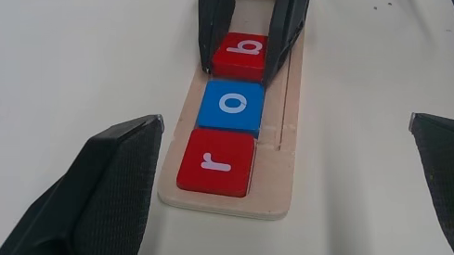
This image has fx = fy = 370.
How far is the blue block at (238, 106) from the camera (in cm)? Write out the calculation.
True span ≈ 3.1 cm
Edge pixels: (203, 100), (261, 111)
Span in pixels = √((261 − 203)² + (111 − 100)²) = 59 px
Distance from the camera = focal length × true span ÷ span in pixels = 370 × 3.1 ÷ 59 = 19.4 cm
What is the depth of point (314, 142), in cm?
18.4
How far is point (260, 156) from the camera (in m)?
0.173
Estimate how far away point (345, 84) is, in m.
0.210
